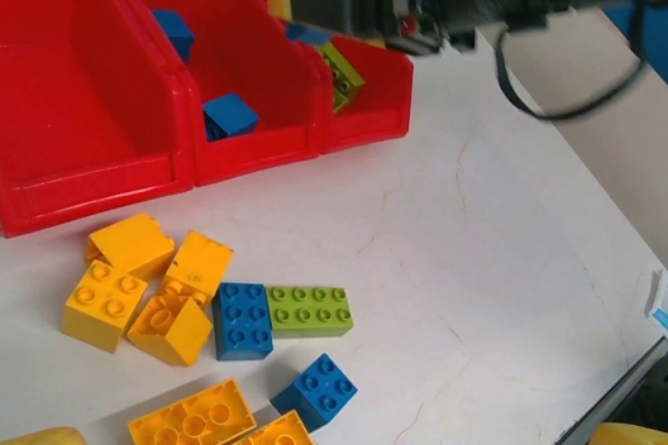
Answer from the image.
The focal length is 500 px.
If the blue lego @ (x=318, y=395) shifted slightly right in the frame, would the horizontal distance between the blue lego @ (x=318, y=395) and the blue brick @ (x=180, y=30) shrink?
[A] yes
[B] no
B
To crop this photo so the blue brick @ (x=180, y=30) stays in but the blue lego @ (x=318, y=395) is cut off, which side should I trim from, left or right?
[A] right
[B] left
A
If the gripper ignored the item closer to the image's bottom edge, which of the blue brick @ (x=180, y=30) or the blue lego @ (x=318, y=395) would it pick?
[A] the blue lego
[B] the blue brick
B
